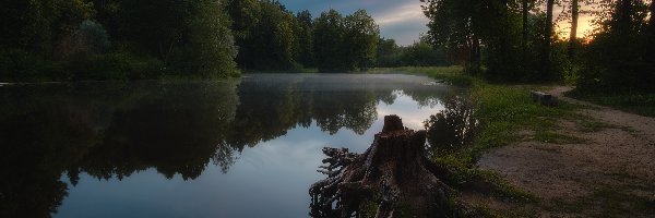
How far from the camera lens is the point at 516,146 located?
13.2 m

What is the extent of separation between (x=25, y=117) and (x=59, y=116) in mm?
1275

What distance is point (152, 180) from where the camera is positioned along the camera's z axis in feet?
36.3

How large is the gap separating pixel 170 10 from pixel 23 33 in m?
19.8

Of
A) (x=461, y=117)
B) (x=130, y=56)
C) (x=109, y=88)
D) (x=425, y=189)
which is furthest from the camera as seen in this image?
(x=130, y=56)

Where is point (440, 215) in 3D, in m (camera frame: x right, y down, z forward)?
(1.70, 1.60, 7.28)

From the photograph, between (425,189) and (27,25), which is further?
(27,25)

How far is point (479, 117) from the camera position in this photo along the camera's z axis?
21.4 m

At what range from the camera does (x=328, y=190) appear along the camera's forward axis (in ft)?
28.0

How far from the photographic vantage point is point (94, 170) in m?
11.9

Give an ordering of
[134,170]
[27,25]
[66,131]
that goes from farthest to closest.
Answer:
[27,25] → [66,131] → [134,170]

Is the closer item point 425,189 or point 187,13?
point 425,189

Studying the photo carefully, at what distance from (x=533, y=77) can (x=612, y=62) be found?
14323mm

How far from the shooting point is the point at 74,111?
2291cm

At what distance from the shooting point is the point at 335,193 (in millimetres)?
8570

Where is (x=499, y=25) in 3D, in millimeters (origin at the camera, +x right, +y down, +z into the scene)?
(15133, -7350, 42688)

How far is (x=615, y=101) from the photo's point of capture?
22.8 metres

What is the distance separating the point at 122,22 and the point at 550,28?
54463mm

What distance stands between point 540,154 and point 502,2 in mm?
35559

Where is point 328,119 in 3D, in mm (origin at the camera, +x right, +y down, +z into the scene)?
(25, 468, 21891)

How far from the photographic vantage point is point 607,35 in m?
25.3

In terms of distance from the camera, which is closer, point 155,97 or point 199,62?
point 155,97

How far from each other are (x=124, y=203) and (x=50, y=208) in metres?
1.23
